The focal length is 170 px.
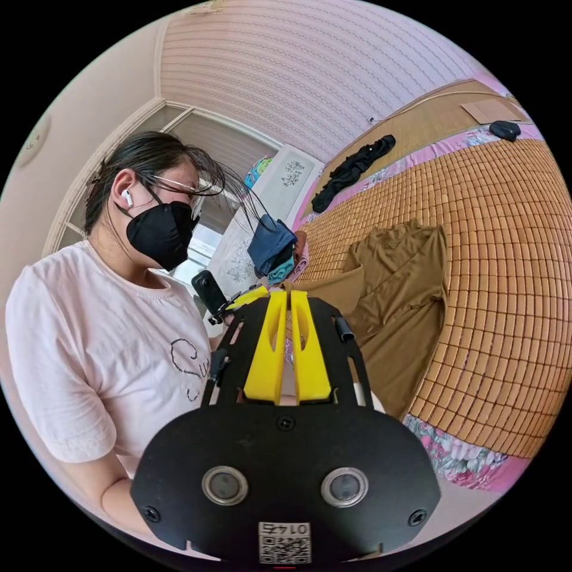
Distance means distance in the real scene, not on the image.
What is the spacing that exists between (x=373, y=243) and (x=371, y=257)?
2.29 inches

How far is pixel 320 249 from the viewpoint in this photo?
908mm

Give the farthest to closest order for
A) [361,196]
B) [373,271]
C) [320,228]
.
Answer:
[320,228] → [361,196] → [373,271]

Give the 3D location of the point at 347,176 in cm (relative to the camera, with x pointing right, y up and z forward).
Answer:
(40.9, 75.8, 90.9)

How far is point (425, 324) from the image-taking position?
0.29 m

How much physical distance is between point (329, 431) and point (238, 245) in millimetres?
1464

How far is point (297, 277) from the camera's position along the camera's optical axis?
3.271 feet

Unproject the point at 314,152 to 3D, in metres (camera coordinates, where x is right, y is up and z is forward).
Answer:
(0.339, 1.573, 1.507)

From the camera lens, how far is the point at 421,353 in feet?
0.90

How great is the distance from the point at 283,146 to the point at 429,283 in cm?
201.5

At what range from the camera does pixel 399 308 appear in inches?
14.54

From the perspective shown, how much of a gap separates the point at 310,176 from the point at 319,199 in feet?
2.44

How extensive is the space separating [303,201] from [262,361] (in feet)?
5.77

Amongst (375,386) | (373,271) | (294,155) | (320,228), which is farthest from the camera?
(294,155)

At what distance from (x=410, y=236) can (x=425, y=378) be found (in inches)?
15.75

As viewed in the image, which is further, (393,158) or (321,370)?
(393,158)

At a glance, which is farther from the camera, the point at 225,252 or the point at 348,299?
the point at 225,252

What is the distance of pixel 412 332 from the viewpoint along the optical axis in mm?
313

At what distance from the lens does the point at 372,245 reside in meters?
0.55

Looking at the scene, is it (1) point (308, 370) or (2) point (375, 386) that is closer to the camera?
(1) point (308, 370)

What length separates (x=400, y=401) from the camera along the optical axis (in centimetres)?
26.0

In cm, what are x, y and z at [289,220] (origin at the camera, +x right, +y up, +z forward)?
(4.5, 67.2, 152.2)

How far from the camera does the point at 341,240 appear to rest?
75.0cm
